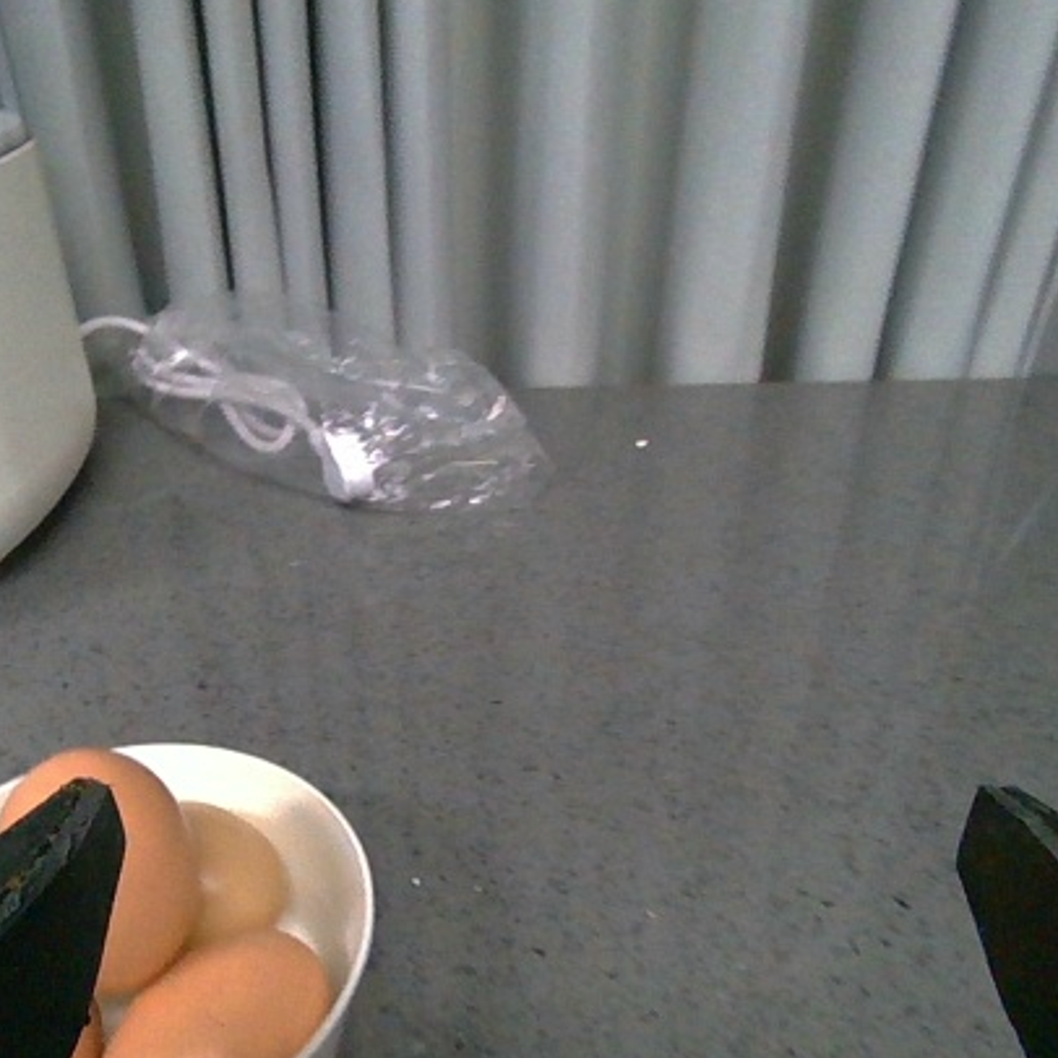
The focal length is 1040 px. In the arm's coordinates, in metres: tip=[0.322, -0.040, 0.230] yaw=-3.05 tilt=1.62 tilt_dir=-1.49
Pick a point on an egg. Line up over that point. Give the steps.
Egg: at (207, 1035)
Where the gripper would land: below the picture
Error right in the picture ≈ -0.061 m
Error up in the picture ≈ 0.068 m
Picture right, in the arm's axes = (cos(yaw), sin(yaw)) = (cos(-3.05), sin(-3.05)) = (-0.996, -0.091)
Picture up, in the arm's axes = (-sin(yaw), cos(yaw)) = (0.091, -0.996)
Move = error right × picture right + error up × picture up = -0.061 × (-0.996, -0.091) + 0.068 × (0.091, -0.996) = (0.067, -0.062) m
Target = tip + move = (0.322, -0.040) + (0.067, -0.062) = (0.389, -0.102) m
Distance to move = √(0.067² + (-0.062)²) = 0.091 m
Lined up before the move (within 0.02 m)? 0.091 ≥ 0.02, so no
